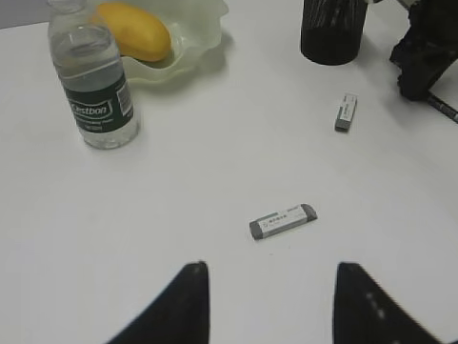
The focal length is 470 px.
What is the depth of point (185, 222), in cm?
43.9
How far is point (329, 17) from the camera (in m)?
0.579
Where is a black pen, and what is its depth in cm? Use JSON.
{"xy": [438, 104], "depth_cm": 56.9}
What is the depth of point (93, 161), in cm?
48.5
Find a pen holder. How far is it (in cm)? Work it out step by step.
Pixel: (334, 6)
Endpoints: (304, 10), (365, 14)
Apparent size = sqrt((365 - 304)**2 + (14 - 10)**2) = 61 px
Physical size ~ 7.6 cm
Distance = focal length * physical size / apparent size = 470 * 7.6 / 61 = 58.6 cm
